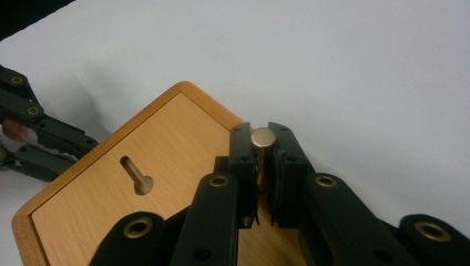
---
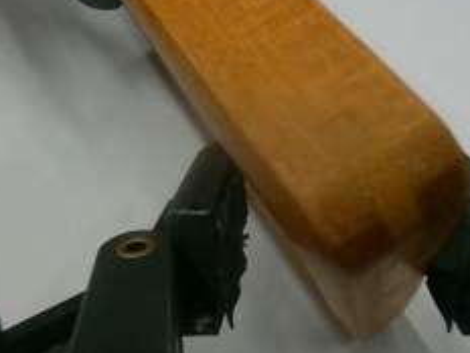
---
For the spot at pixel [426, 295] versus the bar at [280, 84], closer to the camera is the bar at [280, 84].
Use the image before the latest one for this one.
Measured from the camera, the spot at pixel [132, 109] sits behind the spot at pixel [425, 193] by 0.085 meters.
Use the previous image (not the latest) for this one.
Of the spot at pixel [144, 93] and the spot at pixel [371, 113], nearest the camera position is the spot at pixel [371, 113].
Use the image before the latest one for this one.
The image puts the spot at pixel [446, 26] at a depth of 0.175 meters.
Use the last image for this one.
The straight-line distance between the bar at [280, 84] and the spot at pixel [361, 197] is 0.022 meters.
